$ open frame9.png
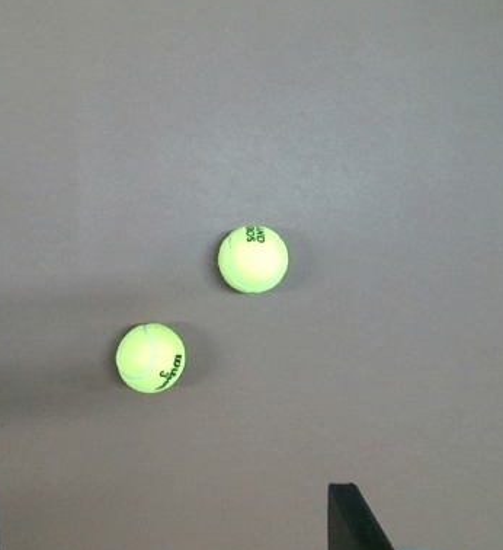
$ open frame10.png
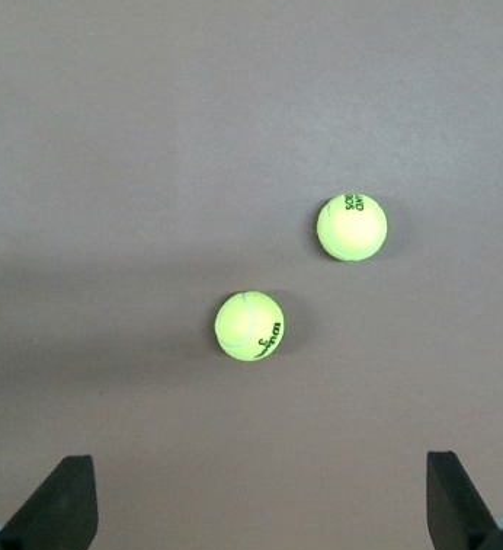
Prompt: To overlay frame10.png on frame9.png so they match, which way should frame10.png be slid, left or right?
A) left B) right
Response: A

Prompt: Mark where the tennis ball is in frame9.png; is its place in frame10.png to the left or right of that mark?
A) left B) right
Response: B

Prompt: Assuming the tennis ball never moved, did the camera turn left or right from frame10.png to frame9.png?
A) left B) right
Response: B

